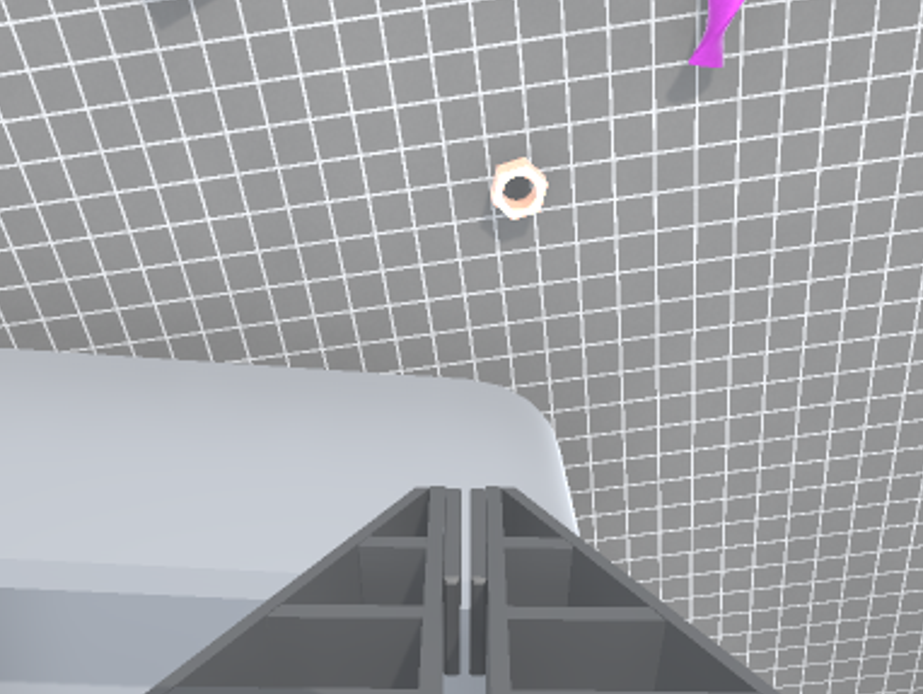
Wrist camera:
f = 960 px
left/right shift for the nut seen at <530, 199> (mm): 12 right
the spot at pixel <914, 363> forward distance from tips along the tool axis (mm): 100
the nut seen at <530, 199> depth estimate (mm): 189
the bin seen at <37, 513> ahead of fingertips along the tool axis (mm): 36
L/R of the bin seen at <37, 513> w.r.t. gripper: left
